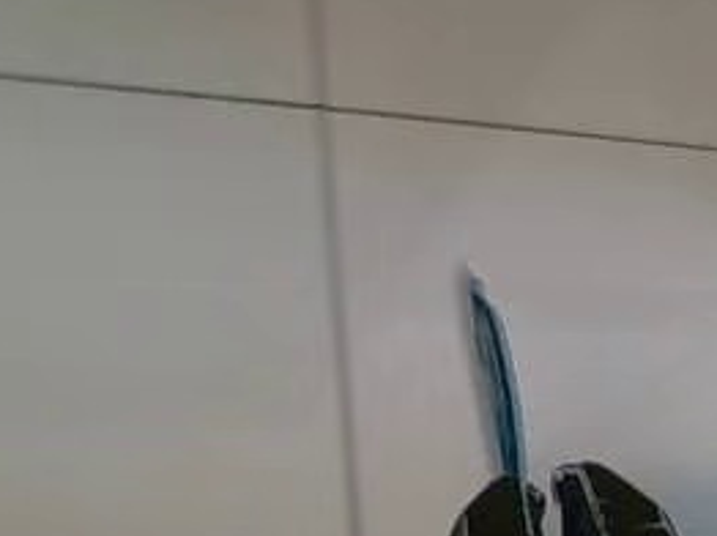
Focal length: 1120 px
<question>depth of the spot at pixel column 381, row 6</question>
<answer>922 mm.</answer>
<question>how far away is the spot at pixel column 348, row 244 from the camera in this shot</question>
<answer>836 mm.</answer>
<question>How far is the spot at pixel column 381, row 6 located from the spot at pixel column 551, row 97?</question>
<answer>156 mm.</answer>
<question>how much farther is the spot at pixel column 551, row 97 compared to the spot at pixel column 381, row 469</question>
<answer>158 mm.</answer>
